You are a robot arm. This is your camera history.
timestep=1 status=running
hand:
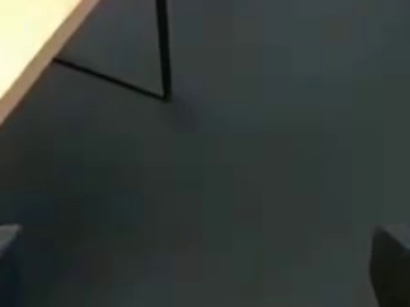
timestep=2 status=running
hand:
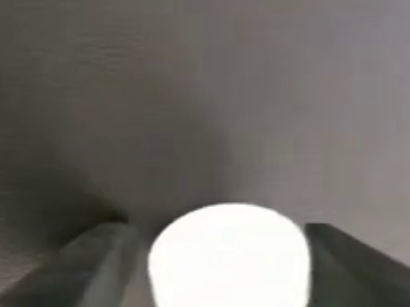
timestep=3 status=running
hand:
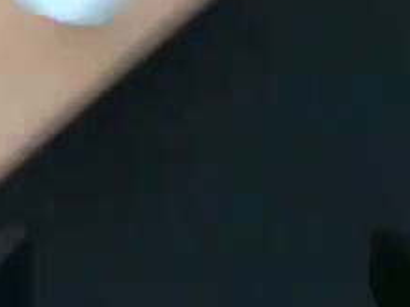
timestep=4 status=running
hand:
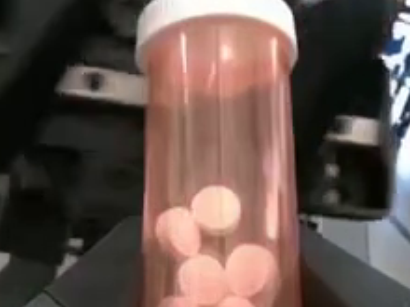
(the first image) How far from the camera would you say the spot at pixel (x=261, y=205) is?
About 38.6 cm.
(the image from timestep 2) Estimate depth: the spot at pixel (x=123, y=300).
About 10.8 cm.
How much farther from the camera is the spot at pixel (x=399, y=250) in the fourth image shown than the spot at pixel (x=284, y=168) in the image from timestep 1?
270.6 cm.
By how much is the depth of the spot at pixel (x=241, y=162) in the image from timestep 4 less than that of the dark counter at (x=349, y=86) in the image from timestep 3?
14.4 cm.
